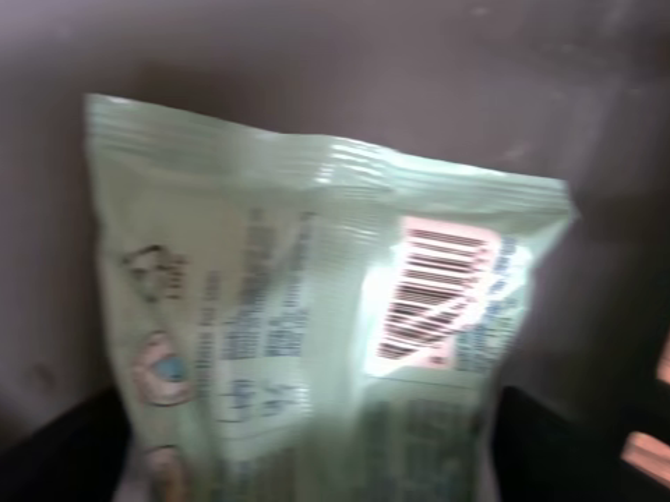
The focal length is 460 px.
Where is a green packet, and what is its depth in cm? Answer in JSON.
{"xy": [317, 258], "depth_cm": 7.6}
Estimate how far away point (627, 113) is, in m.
0.096
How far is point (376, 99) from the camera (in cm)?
9.8
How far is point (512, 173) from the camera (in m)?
0.096
